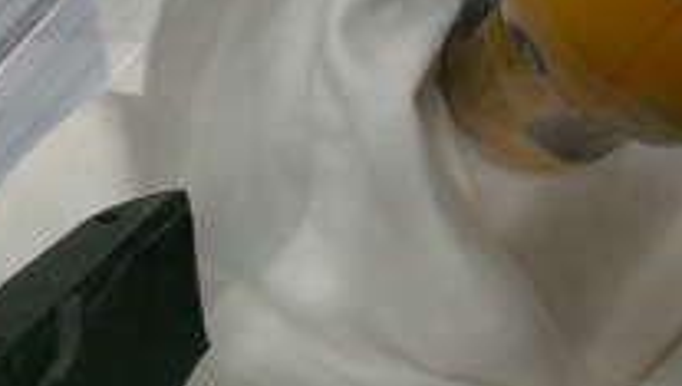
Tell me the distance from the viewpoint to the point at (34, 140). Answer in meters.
0.226 meters from the camera.
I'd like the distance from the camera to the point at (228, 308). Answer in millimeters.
Its depth is about 181 millimeters.
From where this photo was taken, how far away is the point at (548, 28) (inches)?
3.8 inches.
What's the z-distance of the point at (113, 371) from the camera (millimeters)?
Looks like 78 millimeters.
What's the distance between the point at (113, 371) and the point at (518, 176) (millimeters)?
That's roughly 158 millimeters.
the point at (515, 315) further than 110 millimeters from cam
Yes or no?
Yes
